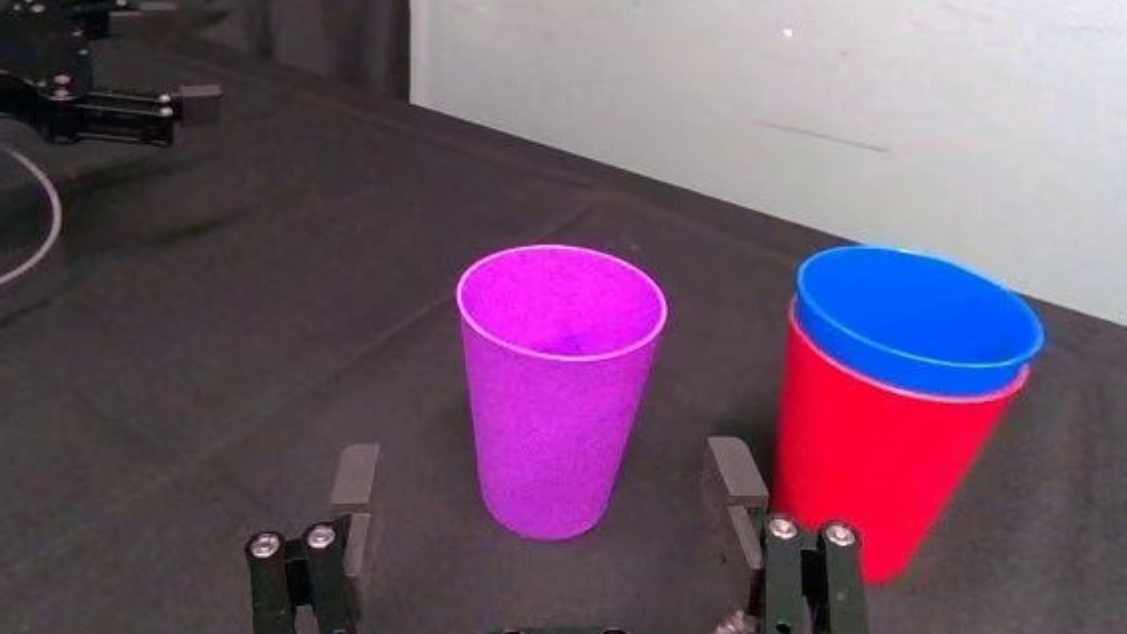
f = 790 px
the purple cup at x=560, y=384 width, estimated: 0.05 m
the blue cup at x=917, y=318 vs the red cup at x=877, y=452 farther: The blue cup
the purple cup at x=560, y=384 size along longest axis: 0.09 m
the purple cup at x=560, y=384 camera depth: 0.22 m
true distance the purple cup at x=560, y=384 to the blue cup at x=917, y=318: 0.13 m
